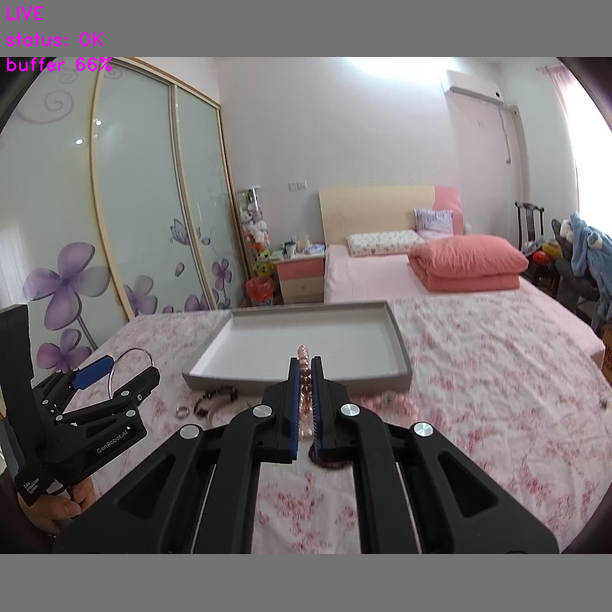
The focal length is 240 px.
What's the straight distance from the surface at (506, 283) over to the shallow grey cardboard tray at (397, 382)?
1296 mm
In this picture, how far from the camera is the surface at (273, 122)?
1837 mm
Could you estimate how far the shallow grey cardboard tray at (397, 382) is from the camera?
263 mm
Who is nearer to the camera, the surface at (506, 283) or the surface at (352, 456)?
the surface at (352, 456)
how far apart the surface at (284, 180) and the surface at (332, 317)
2097 mm
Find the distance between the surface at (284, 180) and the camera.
2112 mm
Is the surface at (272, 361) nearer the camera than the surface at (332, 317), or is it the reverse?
the surface at (272, 361)
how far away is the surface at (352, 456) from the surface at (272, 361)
319 mm
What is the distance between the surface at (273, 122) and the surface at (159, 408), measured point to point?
2528 mm
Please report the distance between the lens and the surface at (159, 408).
290 mm
